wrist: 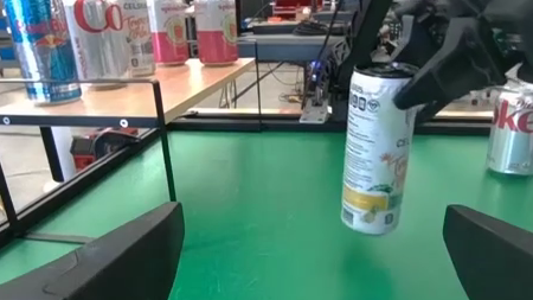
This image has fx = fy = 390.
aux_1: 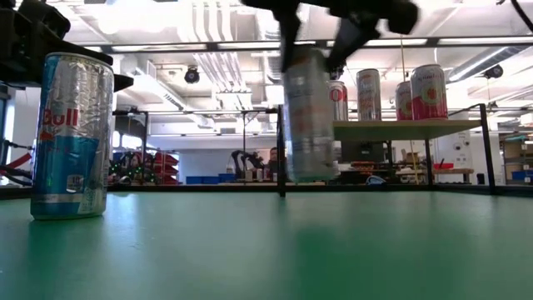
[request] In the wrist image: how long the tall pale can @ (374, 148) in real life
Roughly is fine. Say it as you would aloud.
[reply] Fifteen centimetres.
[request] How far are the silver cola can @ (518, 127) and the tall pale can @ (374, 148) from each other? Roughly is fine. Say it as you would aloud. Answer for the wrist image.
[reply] Thirty-three centimetres.
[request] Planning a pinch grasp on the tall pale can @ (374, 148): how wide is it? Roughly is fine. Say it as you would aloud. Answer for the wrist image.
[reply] Five centimetres.
